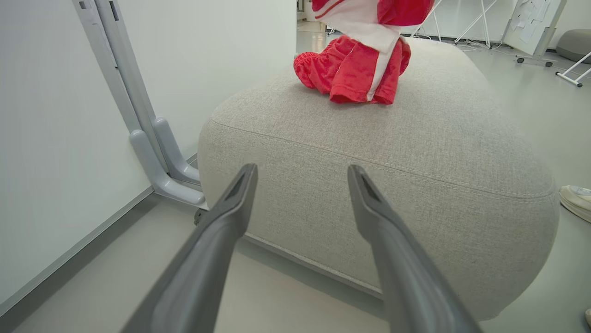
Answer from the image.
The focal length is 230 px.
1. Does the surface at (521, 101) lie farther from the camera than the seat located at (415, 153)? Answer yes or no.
Yes.
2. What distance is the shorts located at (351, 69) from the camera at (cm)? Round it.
33 centimeters.
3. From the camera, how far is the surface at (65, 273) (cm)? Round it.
47 centimeters.
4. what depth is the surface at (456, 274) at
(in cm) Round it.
27 centimeters.
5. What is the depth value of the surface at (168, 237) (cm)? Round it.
56 centimeters.
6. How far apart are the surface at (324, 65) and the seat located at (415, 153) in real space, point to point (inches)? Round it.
8 inches.
